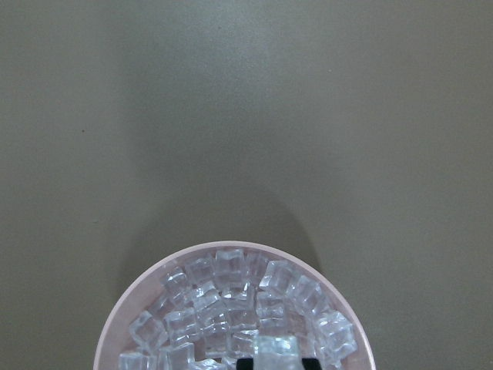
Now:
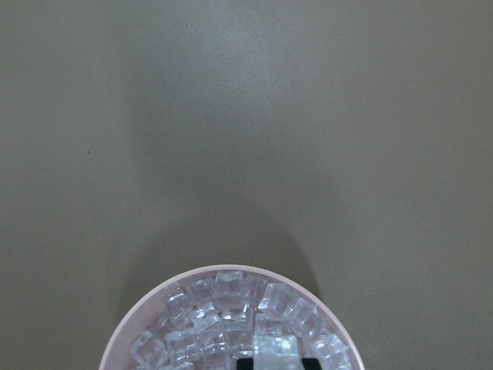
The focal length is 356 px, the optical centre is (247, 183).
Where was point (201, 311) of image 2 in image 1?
[201, 290]
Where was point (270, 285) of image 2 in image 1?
[271, 263]
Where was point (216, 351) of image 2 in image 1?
[216, 331]
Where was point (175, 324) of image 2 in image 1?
[174, 303]
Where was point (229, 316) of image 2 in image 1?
[229, 295]
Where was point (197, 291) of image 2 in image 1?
[197, 270]
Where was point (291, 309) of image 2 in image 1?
[293, 287]
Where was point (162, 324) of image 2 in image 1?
[162, 305]
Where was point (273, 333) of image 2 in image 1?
[274, 311]
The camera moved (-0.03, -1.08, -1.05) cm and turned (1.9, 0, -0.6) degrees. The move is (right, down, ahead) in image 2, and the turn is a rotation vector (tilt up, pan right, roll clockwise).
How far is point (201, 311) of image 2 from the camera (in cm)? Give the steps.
Match in image 1: (201, 290)
Lens distortion: small
Corrected for the turn = (201, 290) rotated by (-1.9, 0, 0.6) degrees = (199, 303)
Disparity in y = 303 - 311 = -8 px, too small to triangulate
Depth ≈ 29.2 cm
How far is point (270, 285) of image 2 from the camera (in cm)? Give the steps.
Match in image 1: (271, 263)
Lens distortion: small
Corrected for the turn = (271, 263) rotated by (-1.9, 0, 0.6) degrees = (270, 276)
Disparity in y = 276 - 285 = -9 px, too small to triangulate
Depth ≈ 28.4 cm
